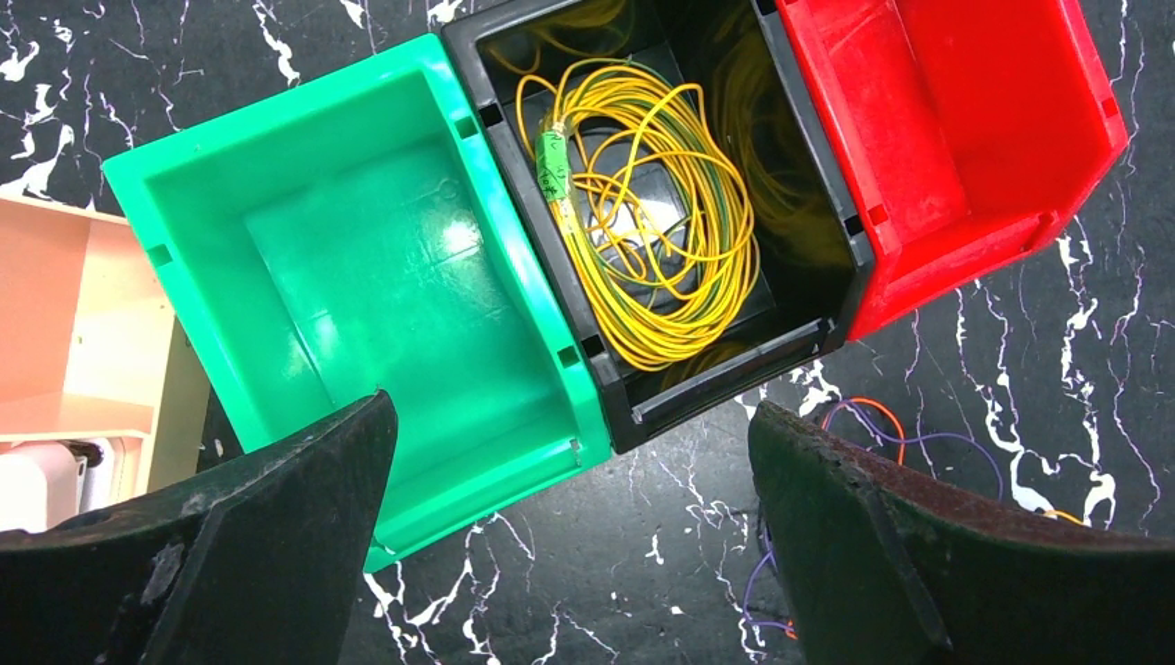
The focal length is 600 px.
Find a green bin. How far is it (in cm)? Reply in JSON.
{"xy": [320, 208], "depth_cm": 27.5}
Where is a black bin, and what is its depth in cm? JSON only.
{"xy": [711, 42], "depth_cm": 25.6}
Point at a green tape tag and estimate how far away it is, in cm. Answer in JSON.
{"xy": [552, 162], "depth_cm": 23.9}
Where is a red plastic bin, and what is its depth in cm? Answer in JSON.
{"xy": [960, 86], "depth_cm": 28.6}
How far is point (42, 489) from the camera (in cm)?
21.1
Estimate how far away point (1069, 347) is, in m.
0.331
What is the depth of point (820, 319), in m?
0.265
